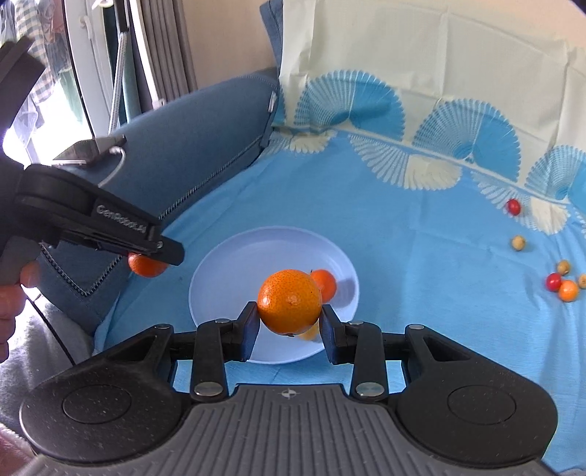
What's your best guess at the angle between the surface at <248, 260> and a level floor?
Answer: 8°
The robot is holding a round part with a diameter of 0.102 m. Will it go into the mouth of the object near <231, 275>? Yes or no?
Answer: Yes
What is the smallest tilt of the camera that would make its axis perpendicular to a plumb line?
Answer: 44°
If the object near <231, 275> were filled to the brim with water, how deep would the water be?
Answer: 0.019 m
